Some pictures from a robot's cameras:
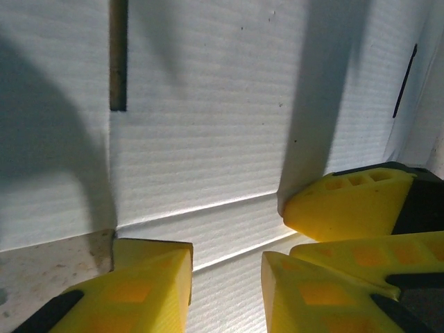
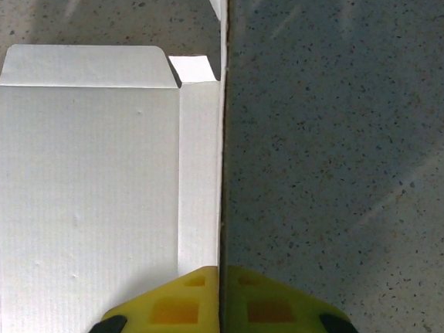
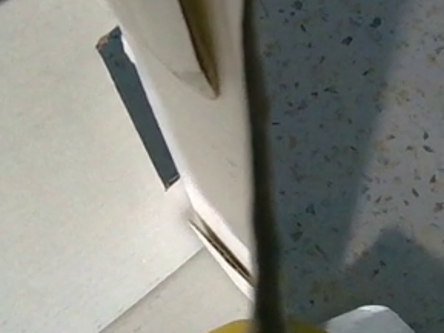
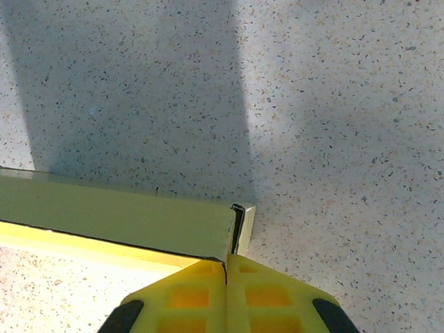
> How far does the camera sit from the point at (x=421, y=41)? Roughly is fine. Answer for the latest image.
219 mm
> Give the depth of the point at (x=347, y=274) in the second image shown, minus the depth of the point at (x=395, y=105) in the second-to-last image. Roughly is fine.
52 mm
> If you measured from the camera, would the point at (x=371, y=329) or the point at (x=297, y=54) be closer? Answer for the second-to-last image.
the point at (x=371, y=329)
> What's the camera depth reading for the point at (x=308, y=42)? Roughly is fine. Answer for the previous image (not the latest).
192 mm
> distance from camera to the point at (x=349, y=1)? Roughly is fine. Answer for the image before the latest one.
197 mm
